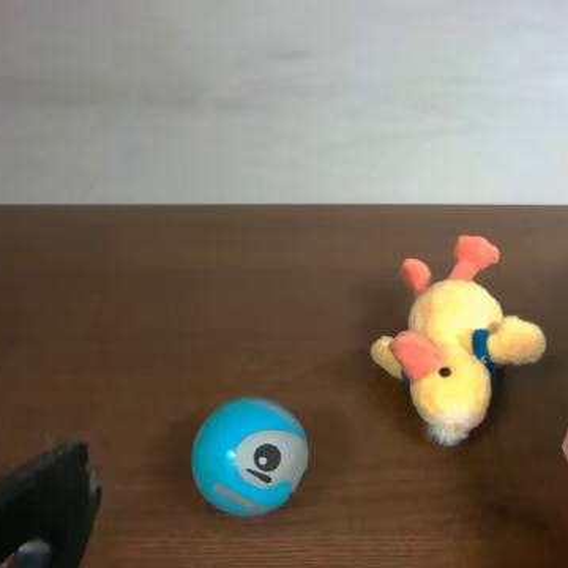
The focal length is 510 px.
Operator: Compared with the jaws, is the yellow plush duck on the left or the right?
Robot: right
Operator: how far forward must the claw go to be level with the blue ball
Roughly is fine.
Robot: 0.11 metres
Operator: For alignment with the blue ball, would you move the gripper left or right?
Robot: left
